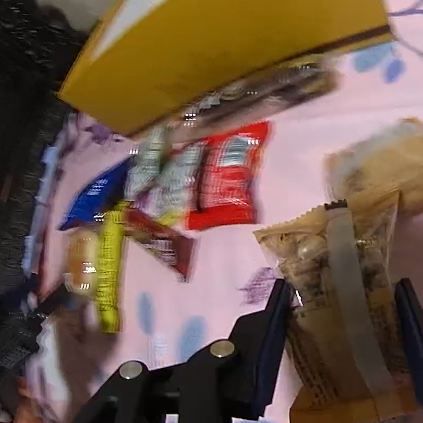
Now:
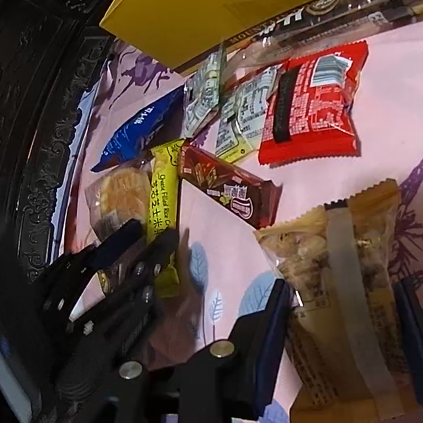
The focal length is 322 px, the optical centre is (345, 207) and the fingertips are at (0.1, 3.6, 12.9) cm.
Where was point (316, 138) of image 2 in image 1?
[225, 210]
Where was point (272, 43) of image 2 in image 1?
[196, 123]
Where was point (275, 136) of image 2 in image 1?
[197, 207]
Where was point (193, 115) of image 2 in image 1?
[137, 179]
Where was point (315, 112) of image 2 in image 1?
[223, 189]
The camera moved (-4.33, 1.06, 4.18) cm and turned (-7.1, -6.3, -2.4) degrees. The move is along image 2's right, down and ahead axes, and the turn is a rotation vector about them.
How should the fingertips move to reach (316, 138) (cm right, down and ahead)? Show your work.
In image 1: (225, 210)
Lens distortion: too large to triangulate
Depth by eye ≈ 17.3 cm
Right of the camera = (x − centre x) × depth ÷ focal length = (316 − 345) × 17.3 ÷ 322 = -1.6 cm
Down from the camera = (y − centre y) × depth ÷ focal length = (138 − 207) × 17.3 ÷ 322 = -3.7 cm
Offset = (right, down, depth) − fingertips = (-1.6, -3.7, 17.3) − (0.1, 3.6, 12.9) = (-1.7, -7.3, 4.4) cm
Would the fingertips close on that exact spot? no
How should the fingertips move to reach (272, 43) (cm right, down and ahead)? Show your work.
In image 1: (196, 123)
Lens distortion: too large to triangulate
Depth by eye ≈ 19.6 cm
Right of the camera ≈ -5.0 cm
Down from the camera ≈ -11.3 cm
Offset = (right, down, depth) − fingertips = (-5.0, -11.3, 19.6) − (0.1, 3.6, 12.9) = (-5.1, -14.9, 6.7) cm
Would the fingertips close on that exact spot? no
